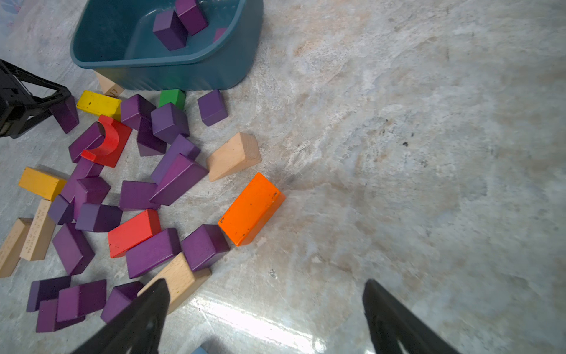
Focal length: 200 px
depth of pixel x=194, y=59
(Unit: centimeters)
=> Approximately 20.0 cm.
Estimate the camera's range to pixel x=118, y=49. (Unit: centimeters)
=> Approximately 30.2 cm.
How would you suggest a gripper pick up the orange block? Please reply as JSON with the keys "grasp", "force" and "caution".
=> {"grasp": "close the fingers on two opposite long sides", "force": "gentle but firm", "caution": "avoid knocking the nearby purple and wooden blocks"}
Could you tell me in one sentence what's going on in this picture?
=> A collection of colourful toy blocks, many of them purple, lies scattered on a mottled grey surface beside a dark teal tub, with a black gripper at the left edge and dark fingers at the bottom.
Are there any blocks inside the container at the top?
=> Yes, purple ones.
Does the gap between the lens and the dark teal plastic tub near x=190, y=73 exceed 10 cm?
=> Yes.
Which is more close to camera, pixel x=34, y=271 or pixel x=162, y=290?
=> Pixel x=162, y=290.
